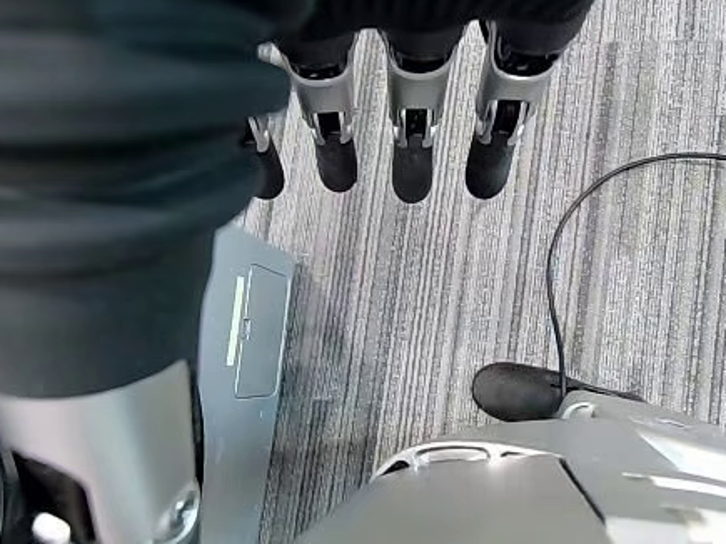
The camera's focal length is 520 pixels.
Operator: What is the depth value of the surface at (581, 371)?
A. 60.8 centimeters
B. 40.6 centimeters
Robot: A
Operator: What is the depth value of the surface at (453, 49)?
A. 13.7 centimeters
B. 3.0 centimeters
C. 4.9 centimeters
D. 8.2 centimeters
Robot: A
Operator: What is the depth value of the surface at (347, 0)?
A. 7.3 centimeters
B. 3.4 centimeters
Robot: A
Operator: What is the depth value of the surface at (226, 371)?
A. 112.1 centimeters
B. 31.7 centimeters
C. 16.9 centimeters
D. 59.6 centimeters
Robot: D
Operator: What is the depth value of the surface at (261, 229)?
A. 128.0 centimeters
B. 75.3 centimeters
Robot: B
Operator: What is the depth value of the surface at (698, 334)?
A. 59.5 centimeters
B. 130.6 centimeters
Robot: A
